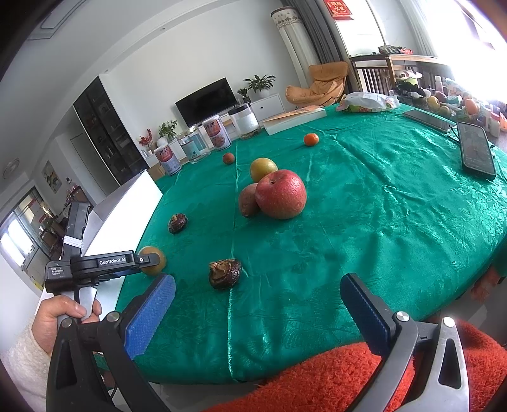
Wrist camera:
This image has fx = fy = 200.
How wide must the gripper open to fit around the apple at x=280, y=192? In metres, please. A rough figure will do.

0.06 m.

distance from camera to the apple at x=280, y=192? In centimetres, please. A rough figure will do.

24 cm.

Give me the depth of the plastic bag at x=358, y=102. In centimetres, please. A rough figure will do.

46 cm.

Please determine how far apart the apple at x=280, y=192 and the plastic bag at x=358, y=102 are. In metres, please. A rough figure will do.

0.48 m.

